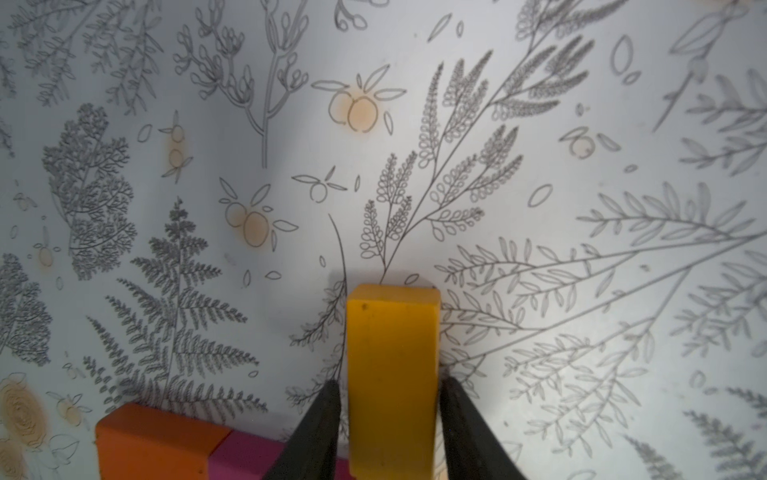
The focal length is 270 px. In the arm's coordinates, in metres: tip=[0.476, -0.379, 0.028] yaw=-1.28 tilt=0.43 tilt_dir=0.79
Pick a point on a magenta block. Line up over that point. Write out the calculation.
Magenta block: at (244, 454)
Where the gripper would land: (387, 391)
Gap right in the image: about -0.060 m
Gap up in the image: about -0.033 m
Image right, in the arm's axes = (cos(yaw), sin(yaw)) = (cos(-1.28), sin(-1.28)) = (0.287, -0.958)
Image up, in the arm's axes = (-sin(yaw), cos(yaw)) = (0.958, 0.287)
Move = gap right * image right + gap up * image up = -0.060 * (0.287, -0.958) + (-0.033) * (0.958, 0.287) = (-0.049, 0.048) m
New position = tip + move = (0.476, -0.379) + (-0.049, 0.048) = (0.427, -0.331) m
Distance to move = sqrt((-0.049)^2 + 0.048^2) = 0.069 m
Lined up before the move (within 0.02 m)? 0.069 >= 0.02, so no
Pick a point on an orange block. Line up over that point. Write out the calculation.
Orange block: at (153, 440)
Where the gripper would land: (387, 391)
Gap right in the image: about -0.100 m
Gap up in the image: about -0.031 m
Image right, in the arm's axes = (cos(yaw), sin(yaw)) = (cos(-1.28), sin(-1.28)) = (0.287, -0.958)
Image up, in the arm's axes = (-sin(yaw), cos(yaw)) = (0.958, 0.287)
Move = gap right * image right + gap up * image up = -0.100 * (0.287, -0.958) + (-0.031) * (0.958, 0.287) = (-0.058, 0.087) m
New position = tip + move = (0.476, -0.379) + (-0.058, 0.087) = (0.418, -0.292) m
Distance to move = sqrt((-0.058)^2 + 0.087^2) = 0.105 m
Lined up before the move (within 0.02 m)? 0.105 >= 0.02, so no
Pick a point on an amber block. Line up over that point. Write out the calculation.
Amber block: at (391, 374)
Where the gripper would land: (387, 391)
Gap right in the image: about 0.003 m
Gap up in the image: about 0.011 m
Image right, in the arm's axes = (cos(yaw), sin(yaw)) = (cos(-1.28), sin(-1.28)) = (0.287, -0.958)
Image up, in the arm's axes = (-sin(yaw), cos(yaw)) = (0.958, 0.287)
Move = gap right * image right + gap up * image up = 0.003 * (0.287, -0.958) + 0.011 * (0.958, 0.287) = (0.011, 0.000) m
New position = tip + move = (0.476, -0.379) + (0.011, 0.000) = (0.487, -0.379) m
Distance to move = sqrt(0.011^2 + 0.000^2) = 0.011 m
Lined up before the move (within 0.02 m)? 0.011 < 0.02, so yes
